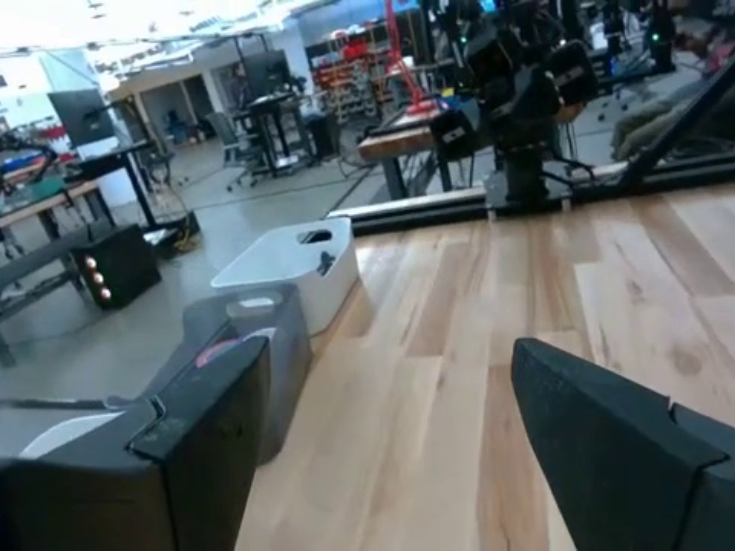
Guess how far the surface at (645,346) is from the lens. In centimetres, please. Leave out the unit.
43.3
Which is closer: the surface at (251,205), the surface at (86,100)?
surface at (86,100)
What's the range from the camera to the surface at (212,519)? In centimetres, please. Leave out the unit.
7.8
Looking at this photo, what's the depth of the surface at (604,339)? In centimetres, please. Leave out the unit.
45.5
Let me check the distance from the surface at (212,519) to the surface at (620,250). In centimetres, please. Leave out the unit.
62.2
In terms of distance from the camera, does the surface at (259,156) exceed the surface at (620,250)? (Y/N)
Y.
